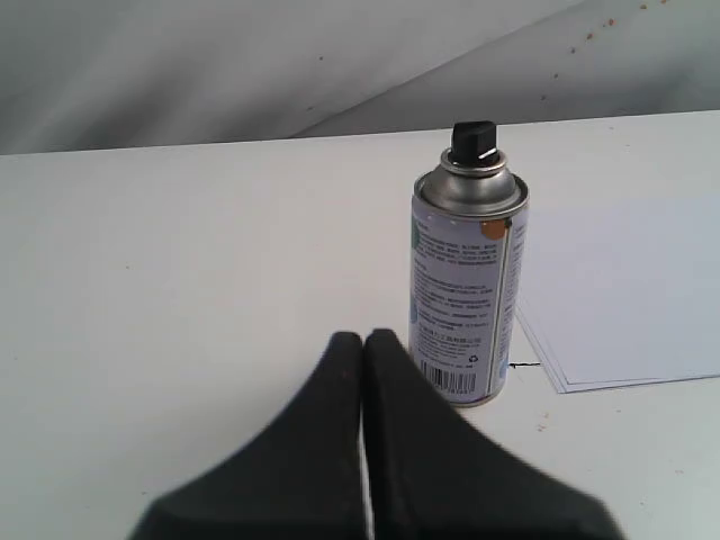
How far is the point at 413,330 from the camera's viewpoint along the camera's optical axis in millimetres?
324

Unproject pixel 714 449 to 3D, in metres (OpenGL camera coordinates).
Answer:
(0.196, -0.112, -0.306)

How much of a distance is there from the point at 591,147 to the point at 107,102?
597 mm

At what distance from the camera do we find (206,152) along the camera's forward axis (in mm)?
657

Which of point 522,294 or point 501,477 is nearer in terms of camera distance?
point 501,477

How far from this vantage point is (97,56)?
0.68 m

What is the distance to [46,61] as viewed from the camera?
684 mm

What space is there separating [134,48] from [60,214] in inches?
9.79

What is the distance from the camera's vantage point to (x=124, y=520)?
0.28 metres

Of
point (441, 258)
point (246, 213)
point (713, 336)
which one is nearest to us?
point (441, 258)

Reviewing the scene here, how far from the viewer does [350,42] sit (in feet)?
2.28

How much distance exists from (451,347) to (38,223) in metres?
0.43

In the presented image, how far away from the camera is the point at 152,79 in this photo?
705mm

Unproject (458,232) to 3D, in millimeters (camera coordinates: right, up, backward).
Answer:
(48, 6, -266)

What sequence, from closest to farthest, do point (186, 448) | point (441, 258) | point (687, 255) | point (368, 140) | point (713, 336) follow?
point (441, 258) < point (186, 448) < point (713, 336) < point (687, 255) < point (368, 140)

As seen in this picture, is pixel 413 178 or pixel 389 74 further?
pixel 389 74

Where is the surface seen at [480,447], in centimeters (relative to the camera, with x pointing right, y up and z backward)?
(1.6, -2.7, -7.5)

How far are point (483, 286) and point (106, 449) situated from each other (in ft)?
0.76

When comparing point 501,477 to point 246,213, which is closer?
point 501,477

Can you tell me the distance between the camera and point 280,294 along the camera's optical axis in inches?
16.97

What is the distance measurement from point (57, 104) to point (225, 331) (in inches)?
19.43

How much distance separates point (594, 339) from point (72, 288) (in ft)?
1.30

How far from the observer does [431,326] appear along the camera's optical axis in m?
0.30
